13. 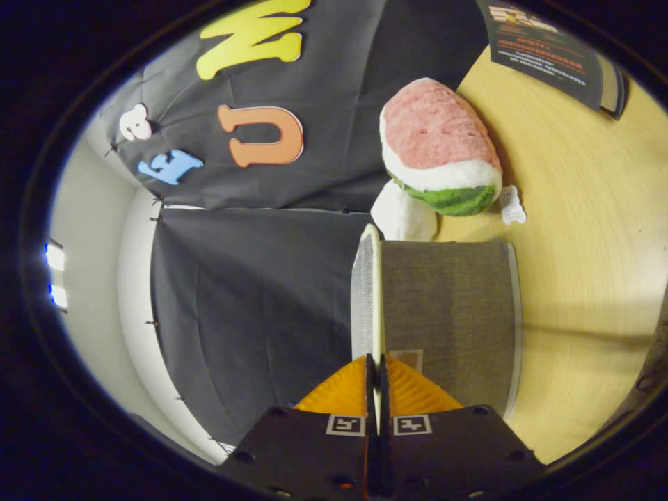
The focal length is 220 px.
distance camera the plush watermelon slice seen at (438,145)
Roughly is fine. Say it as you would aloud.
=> One hundred ninety-eight millimetres
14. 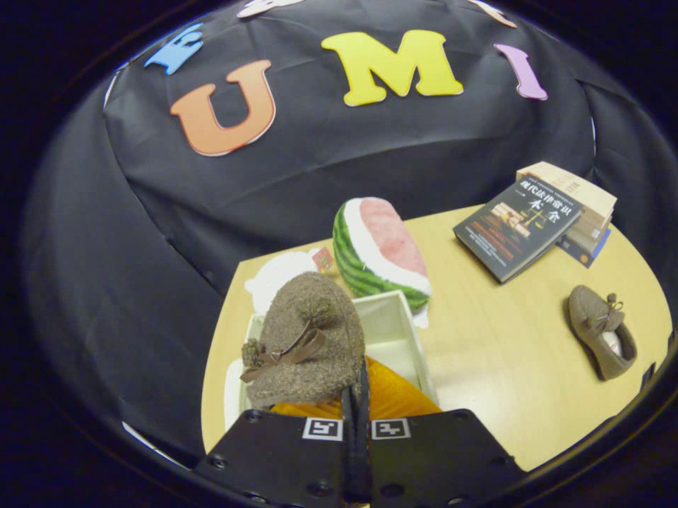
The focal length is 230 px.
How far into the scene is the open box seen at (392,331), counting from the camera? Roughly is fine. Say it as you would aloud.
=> Two hundred ninety-eight millimetres
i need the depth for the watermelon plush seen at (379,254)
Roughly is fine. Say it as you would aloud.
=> Three hundred thirty-four millimetres
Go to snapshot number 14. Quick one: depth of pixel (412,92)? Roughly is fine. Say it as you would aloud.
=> Four hundred forty-four millimetres
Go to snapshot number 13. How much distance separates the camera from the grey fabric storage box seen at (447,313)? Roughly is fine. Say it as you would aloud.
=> One hundred seventy-three millimetres
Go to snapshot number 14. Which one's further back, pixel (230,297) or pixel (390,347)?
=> Pixel (230,297)
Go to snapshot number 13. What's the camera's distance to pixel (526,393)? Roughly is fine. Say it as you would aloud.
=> One hundred twenty-four millimetres
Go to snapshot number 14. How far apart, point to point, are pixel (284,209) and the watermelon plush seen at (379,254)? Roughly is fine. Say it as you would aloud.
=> Four hundred thirty-eight millimetres
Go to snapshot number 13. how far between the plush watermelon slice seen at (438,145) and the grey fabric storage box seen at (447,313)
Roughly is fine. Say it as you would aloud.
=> One hundred ninety-nine millimetres
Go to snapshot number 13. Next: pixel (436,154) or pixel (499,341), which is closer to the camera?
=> Pixel (499,341)
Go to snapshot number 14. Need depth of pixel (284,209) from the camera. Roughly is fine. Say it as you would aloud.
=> Six hundred seventy-five millimetres
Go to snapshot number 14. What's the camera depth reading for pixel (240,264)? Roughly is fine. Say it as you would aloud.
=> Seven hundred twenty-nine millimetres
